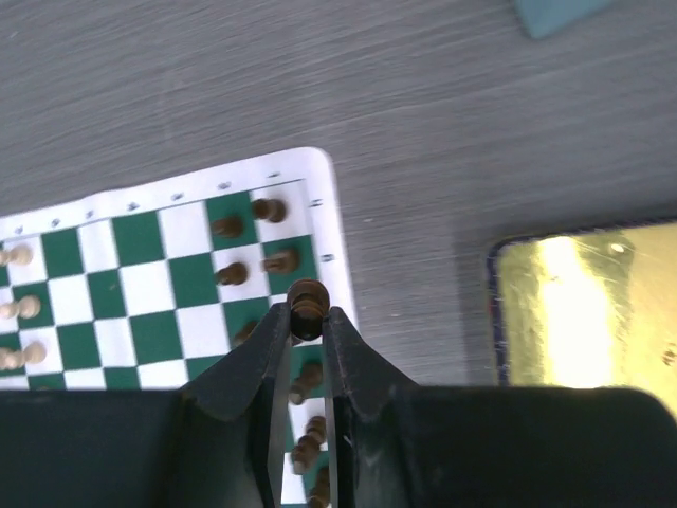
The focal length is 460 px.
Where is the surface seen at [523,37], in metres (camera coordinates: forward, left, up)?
(0.279, -0.110, 0.129)

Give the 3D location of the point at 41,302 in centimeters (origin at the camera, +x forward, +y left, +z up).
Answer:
(35.0, 23.7, -3.8)

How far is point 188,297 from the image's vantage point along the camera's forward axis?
1.069 feet

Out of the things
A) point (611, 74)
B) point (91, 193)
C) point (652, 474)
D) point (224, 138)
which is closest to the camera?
point (652, 474)

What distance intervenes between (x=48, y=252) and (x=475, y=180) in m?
0.322

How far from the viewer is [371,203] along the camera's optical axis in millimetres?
300

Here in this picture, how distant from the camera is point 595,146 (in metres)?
0.275

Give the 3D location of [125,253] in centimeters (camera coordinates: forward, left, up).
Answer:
(33.4, 16.0, 0.0)

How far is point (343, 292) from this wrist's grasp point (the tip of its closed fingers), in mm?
157

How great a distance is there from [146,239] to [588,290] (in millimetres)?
296

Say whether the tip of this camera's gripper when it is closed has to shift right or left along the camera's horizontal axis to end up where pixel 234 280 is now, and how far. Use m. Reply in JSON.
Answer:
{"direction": "left", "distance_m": 0.060}

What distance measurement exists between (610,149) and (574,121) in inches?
1.03

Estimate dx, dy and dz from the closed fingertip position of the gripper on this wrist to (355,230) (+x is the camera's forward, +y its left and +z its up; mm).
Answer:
(154, -22, 35)

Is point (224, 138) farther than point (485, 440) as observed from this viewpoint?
Yes

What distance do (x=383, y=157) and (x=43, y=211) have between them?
26.7cm

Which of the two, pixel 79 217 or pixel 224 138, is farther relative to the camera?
pixel 79 217

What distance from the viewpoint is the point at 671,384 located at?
27.0cm

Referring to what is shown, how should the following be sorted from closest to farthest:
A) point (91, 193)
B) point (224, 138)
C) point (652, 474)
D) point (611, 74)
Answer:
point (652, 474), point (611, 74), point (224, 138), point (91, 193)

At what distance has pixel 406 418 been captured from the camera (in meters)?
0.036

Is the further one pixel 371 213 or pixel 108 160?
pixel 108 160

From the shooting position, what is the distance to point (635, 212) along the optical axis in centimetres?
27.2

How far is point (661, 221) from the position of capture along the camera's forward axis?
0.263 m

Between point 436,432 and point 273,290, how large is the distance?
28.6cm

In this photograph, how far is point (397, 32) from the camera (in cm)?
29.2

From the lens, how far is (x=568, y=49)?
27.5 cm

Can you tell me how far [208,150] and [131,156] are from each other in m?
0.063

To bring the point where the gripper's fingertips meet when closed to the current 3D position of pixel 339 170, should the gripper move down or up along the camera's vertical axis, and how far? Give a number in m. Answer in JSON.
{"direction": "up", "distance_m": 0.075}
